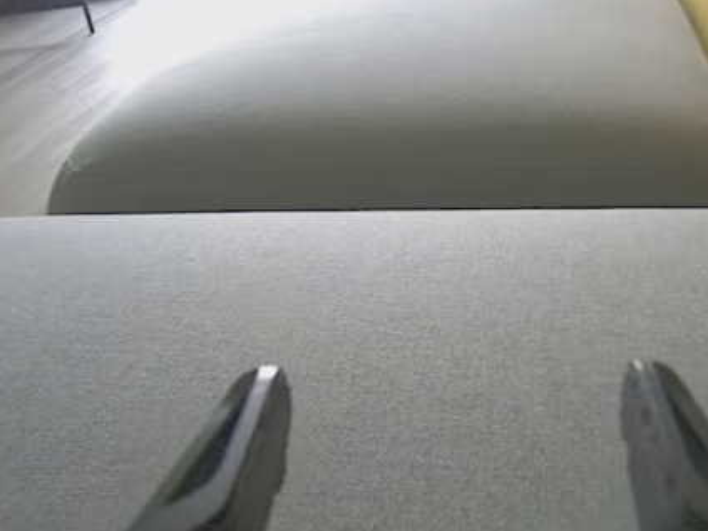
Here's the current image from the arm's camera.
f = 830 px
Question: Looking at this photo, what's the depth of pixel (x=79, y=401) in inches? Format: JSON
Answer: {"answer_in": 12.8}

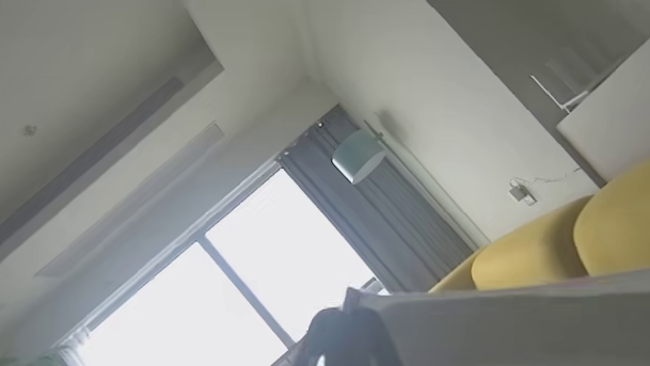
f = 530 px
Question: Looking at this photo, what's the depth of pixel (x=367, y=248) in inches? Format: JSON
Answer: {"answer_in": 149.7}

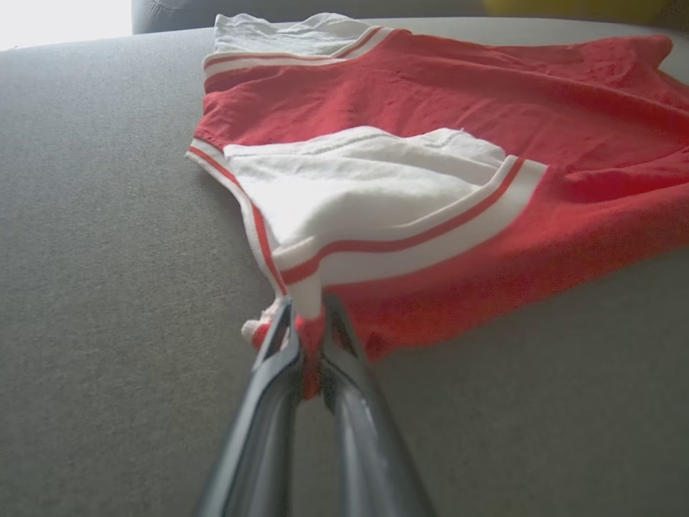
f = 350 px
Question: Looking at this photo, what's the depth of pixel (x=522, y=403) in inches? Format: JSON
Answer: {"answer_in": 6.2}

